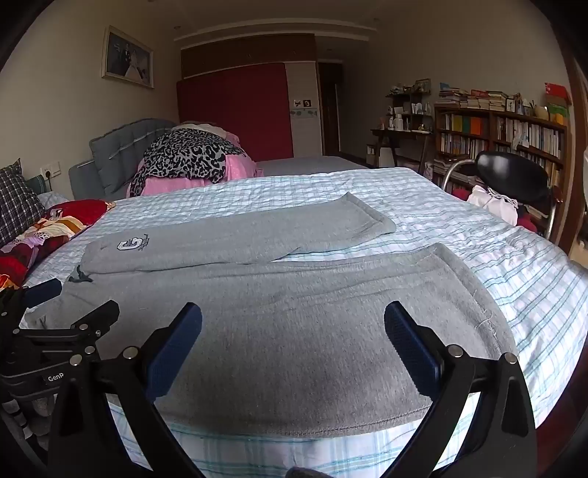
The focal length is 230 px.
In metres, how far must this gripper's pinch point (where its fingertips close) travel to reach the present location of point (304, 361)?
0.09

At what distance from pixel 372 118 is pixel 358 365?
14.590 feet

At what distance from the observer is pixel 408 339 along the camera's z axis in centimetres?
7.9

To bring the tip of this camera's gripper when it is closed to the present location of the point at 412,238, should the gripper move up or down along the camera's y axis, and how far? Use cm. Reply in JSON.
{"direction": "up", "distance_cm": 4.1}

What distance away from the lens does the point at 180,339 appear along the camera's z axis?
0.269ft

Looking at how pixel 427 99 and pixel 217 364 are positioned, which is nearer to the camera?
pixel 217 364

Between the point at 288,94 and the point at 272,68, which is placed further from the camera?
the point at 288,94

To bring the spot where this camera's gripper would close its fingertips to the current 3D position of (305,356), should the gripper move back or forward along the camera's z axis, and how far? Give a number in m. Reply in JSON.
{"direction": "forward", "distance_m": 0.053}

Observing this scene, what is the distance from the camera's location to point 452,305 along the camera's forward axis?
0.20 m

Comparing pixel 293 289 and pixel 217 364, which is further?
pixel 293 289

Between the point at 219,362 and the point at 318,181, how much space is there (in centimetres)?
68.5

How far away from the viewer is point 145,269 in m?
0.34

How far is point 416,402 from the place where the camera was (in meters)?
0.12

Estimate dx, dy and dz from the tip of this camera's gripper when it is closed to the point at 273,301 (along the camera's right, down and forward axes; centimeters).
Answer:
(-2.2, 3.4, 13.0)

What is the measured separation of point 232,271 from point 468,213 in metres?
0.57

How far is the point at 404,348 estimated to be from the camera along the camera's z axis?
0.08 metres

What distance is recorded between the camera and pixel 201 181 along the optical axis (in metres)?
1.12

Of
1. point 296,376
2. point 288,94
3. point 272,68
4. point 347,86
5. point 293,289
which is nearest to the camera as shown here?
point 296,376

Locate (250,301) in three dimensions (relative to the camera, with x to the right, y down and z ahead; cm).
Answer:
(-5.0, 7.3, 26.5)

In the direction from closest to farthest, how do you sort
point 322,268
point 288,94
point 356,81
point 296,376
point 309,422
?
point 309,422
point 296,376
point 322,268
point 288,94
point 356,81

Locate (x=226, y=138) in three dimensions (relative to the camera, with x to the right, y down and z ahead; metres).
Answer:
(-0.662, -1.041, 2.072)

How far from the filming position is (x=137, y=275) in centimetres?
33.2

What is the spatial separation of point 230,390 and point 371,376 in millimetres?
118

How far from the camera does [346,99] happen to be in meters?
4.60

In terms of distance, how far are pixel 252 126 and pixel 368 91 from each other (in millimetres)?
2394

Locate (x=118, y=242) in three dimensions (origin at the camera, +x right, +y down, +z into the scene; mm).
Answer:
(-440, 4, 456)

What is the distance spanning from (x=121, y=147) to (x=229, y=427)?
1871 mm
